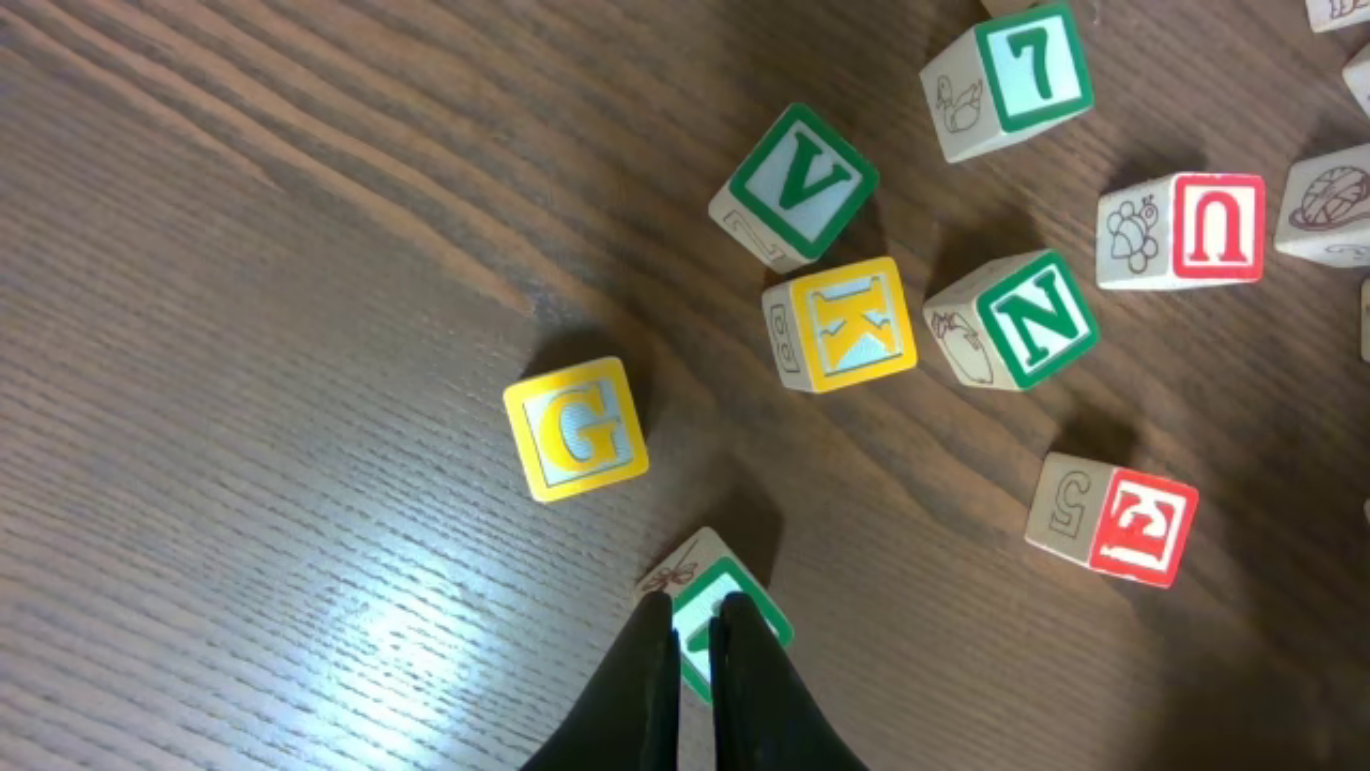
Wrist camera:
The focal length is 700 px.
Operator: How wide is the yellow-framed cube at (572, 414) where the fingers would close on it?
(A) 3 centimetres
(B) 1 centimetre
Robot: (A)
Operator: Estimate the distance from the camera to the yellow-framed cube at (572, 414).
(A) 10 centimetres
(B) 30 centimetres
(C) 17 centimetres
Robot: (C)
